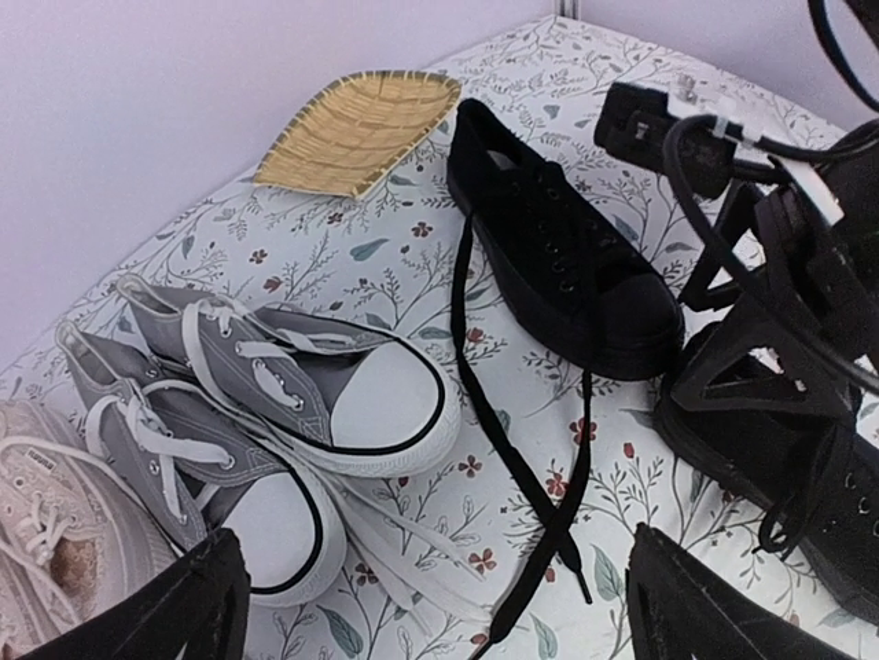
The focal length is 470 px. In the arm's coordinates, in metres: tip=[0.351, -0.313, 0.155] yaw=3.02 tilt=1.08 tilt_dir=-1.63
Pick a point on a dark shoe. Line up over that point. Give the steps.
Dark shoe: pixel (547, 241)
Spot straight below the gripper: (472, 593)
Error right in the image ~ 0.058 m
Error up in the image ~ 0.201 m
Image right, in the arm's axes = (cos(yaw), sin(yaw)) = (cos(3.02), sin(3.02)) = (-0.993, 0.121)
Image up, in the arm's axes = (-sin(yaw), cos(yaw)) = (-0.121, -0.993)
Move = error right * image right + error up * image up = 0.058 * (-0.993, 0.121) + 0.201 * (-0.121, -0.993) = (-0.082, -0.193) m
Target = tip + move = (0.351, -0.313) + (-0.082, -0.193) = (0.269, -0.506) m
Length of the move = sqrt((-0.082)**2 + (-0.193)**2) = 0.210 m
Lined up to begin with (within 0.02 m)? 0.210 >= 0.02, so no
